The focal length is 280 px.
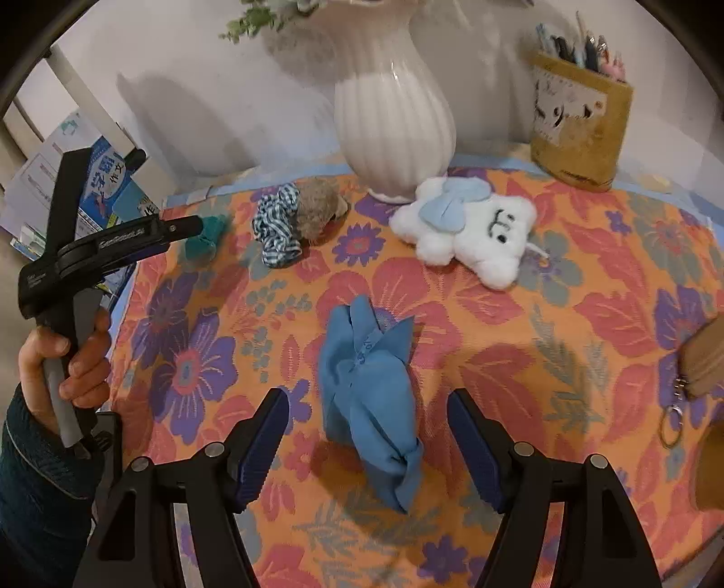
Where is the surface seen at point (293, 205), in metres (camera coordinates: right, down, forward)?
(-0.054, -0.087, 0.200)

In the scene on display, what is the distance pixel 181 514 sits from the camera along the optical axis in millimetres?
149

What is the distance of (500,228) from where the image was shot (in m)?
0.15

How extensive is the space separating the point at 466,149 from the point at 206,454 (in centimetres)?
30.1

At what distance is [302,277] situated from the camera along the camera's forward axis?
20.6 cm

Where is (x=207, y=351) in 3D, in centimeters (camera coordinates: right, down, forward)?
(-12.9, 2.7, 20.3)

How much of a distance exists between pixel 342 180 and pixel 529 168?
17.7 cm

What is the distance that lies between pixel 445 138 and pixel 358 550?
26.8 cm

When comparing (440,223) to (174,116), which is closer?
(440,223)

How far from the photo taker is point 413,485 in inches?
4.69

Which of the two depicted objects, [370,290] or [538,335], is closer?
[538,335]

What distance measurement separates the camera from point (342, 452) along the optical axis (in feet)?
0.49

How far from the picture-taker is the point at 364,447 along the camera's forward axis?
4.80 inches

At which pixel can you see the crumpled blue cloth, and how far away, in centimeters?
(368, 389), 13.4 centimeters

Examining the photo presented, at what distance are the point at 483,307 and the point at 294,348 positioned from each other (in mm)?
125

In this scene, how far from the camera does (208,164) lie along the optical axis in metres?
0.33

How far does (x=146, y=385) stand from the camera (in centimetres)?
21.0

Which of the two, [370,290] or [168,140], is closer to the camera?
[370,290]

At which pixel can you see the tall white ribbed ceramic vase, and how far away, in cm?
[393, 118], 14.0 cm
